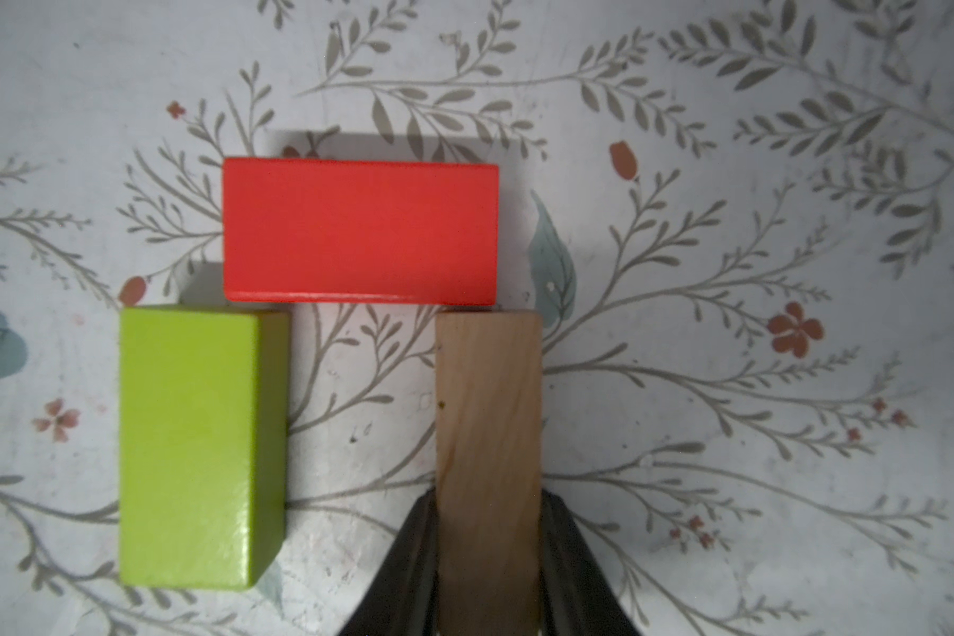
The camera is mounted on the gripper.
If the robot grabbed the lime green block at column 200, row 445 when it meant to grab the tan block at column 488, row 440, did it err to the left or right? Left
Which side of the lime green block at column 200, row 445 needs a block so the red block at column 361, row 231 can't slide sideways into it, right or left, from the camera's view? Right
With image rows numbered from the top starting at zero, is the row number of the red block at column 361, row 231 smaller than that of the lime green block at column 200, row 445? Yes
